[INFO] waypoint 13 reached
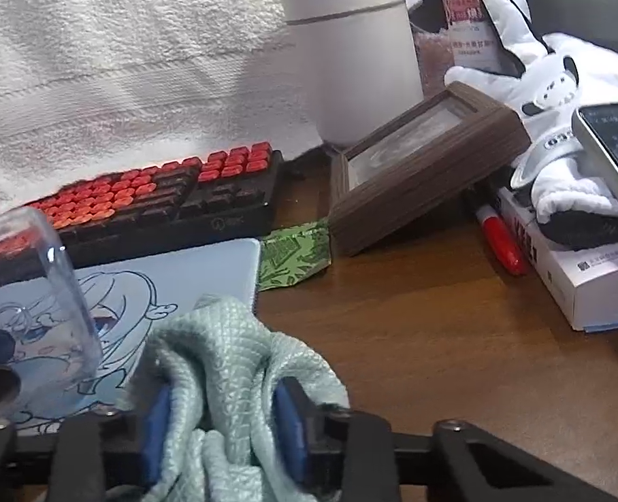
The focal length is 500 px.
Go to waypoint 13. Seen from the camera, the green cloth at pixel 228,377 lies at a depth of 119 millimetres.
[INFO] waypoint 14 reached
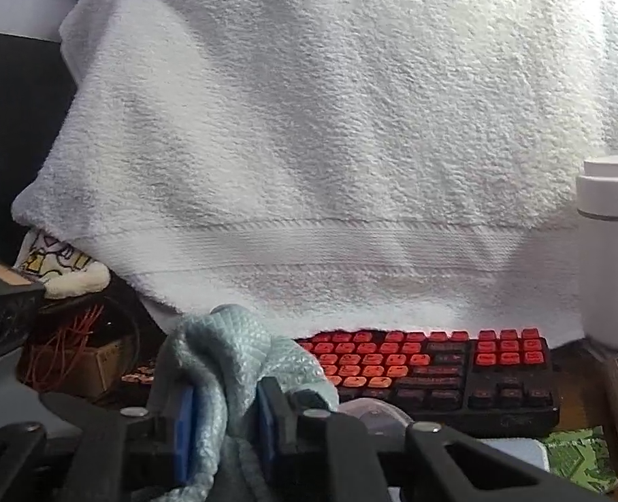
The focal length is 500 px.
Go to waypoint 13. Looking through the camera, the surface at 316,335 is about 214 millimetres away.
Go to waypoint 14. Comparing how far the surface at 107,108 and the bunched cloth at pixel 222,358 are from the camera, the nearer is the bunched cloth at pixel 222,358.
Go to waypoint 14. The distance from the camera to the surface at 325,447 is 86 millimetres.
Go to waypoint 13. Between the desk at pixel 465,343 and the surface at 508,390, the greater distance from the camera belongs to the desk at pixel 465,343.
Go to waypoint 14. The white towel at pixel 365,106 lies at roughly 428 millimetres from the camera.
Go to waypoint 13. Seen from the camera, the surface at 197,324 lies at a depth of 126 millimetres.
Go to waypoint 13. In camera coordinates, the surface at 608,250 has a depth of 178 millimetres.
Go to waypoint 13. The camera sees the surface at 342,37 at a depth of 334 millimetres.
